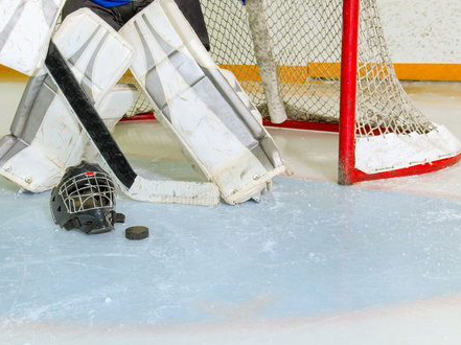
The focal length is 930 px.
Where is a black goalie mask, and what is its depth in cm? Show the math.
Location: (85, 200)
Opposite edges: (76, 165), (92, 233)
Apparent size = √((92 - 76)² + (233 - 165)²) = 70 px
Real size ≈ 23.1 cm
Depth = focal length × real size / apparent size = 930 × 23.1 / 70 = 306.9 cm
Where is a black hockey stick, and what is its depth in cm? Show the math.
Location: (114, 150)
Opposite edges: (45, 64), (214, 204)
Apparent size = √((214 - 45)² + (204 - 64)²) = 219 px
Real size ≈ 78.9 cm
Depth = focal length × real size / apparent size = 930 × 78.9 / 219 = 335.1 cm
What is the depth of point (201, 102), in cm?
337.6
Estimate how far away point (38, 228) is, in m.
3.140
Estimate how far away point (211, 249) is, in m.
2.910
